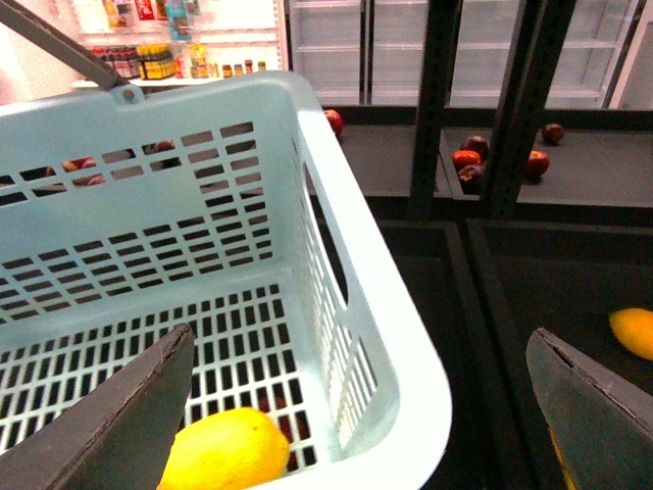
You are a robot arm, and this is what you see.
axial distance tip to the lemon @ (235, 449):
75 mm
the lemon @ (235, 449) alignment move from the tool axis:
left: 64 mm; down: 158 mm
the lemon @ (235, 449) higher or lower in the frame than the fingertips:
lower
